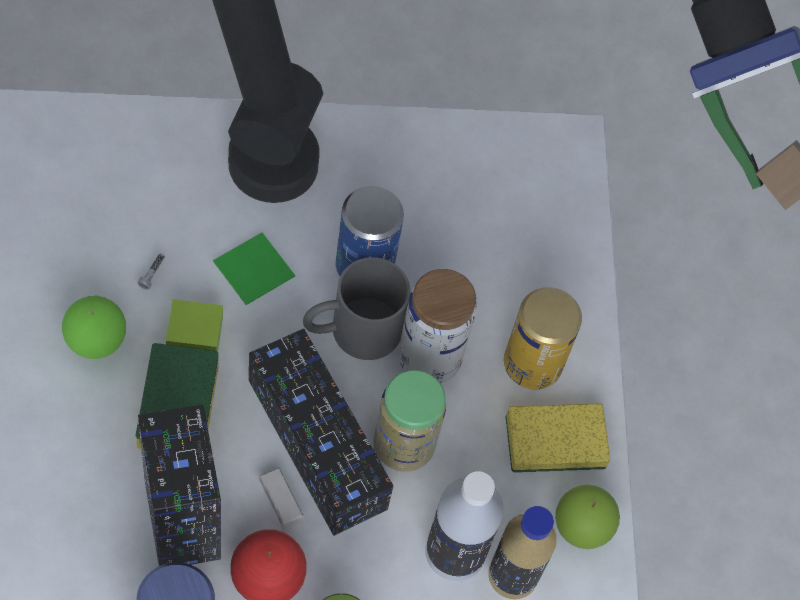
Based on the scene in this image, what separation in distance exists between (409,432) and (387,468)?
10.7cm

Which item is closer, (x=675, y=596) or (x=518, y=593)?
(x=518, y=593)

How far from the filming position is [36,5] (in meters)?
2.87

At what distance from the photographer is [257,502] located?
6.035ft

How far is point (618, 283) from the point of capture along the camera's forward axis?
2730 millimetres

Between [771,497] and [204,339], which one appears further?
[771,497]

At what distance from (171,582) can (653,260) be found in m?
1.28

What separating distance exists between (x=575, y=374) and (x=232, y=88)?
108.5 centimetres

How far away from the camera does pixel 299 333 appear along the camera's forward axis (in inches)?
72.98

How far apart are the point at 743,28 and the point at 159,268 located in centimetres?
69.2

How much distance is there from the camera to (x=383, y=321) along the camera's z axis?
1.84 m

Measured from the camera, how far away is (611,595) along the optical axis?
1.83 metres

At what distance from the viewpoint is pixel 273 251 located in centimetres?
197.3

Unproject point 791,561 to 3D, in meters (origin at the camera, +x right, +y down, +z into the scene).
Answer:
(0.563, 0.376, 2.546)

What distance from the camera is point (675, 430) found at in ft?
8.61

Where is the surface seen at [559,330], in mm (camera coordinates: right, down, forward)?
(164, 31, 1826)
